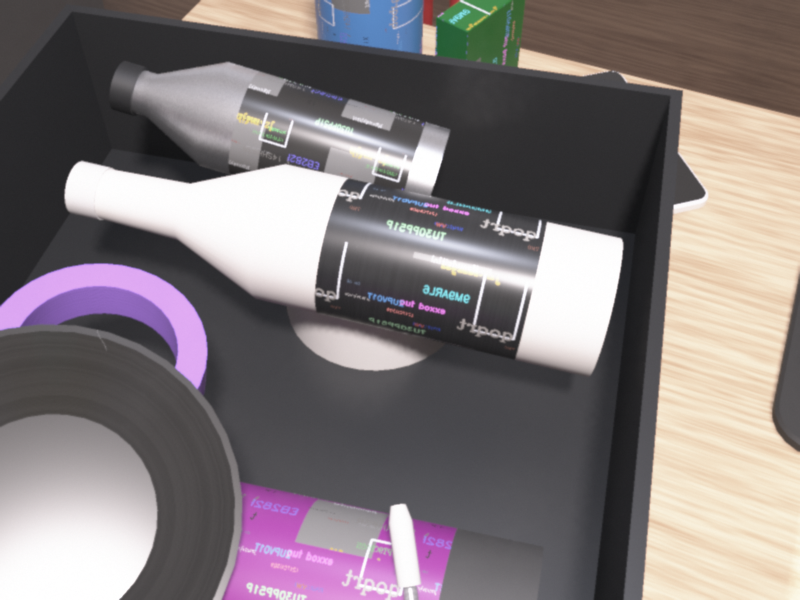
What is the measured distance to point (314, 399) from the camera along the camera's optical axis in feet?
1.92

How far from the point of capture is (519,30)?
74.5cm

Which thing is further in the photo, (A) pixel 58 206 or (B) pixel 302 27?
(B) pixel 302 27

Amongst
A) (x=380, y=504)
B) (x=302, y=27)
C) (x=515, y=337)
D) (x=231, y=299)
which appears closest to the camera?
(x=515, y=337)

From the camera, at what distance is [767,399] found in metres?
0.59

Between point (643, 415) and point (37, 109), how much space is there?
0.42 metres

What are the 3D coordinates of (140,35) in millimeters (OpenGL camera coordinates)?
(-170, 173, -646)

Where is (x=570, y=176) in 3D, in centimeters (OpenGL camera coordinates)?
(11.2, 8.1, -65.0)

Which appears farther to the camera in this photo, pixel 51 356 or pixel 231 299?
pixel 231 299

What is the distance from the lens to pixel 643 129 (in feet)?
2.00

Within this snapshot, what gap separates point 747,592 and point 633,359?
13.3 cm

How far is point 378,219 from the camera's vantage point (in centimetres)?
50.7

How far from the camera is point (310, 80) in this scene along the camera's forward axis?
641mm

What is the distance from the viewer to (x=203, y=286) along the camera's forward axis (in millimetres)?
644

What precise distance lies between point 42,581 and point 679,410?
0.36 m

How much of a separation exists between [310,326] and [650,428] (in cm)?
23.1

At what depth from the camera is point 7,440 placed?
0.42 metres

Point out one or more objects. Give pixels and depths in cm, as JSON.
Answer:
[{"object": "bottle", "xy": [382, 256], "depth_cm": 50.2}]
